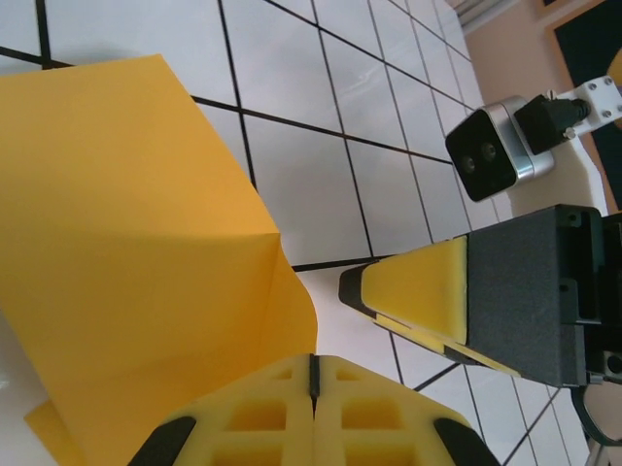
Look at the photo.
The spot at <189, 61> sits 8 inches from the camera.
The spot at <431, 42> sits 20 inches from the camera.
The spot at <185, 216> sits 7 inches from the camera.
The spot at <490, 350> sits 5 inches from the camera.
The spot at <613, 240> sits 5 inches from the camera.
